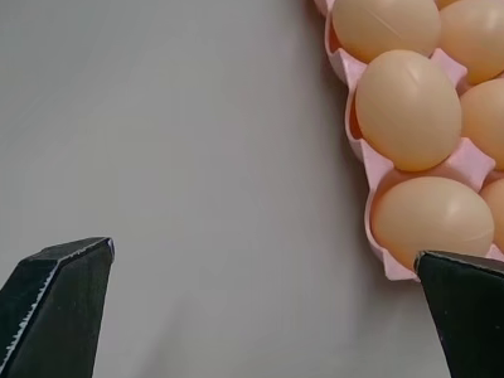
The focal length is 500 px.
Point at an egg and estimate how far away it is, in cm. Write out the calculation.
Pixel: (406, 97)
Endpoints: (366, 68), (450, 151)
Size in the image = sqrt((450 - 366)**2 + (151 - 68)**2) = 118 px
True size ~ 4.8 cm
Depth = focal length * true size / size in the image = 500 * 4.8 / 118 = 20.3 cm
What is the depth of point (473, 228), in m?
0.180
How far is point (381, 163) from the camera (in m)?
0.199
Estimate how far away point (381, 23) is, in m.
0.207
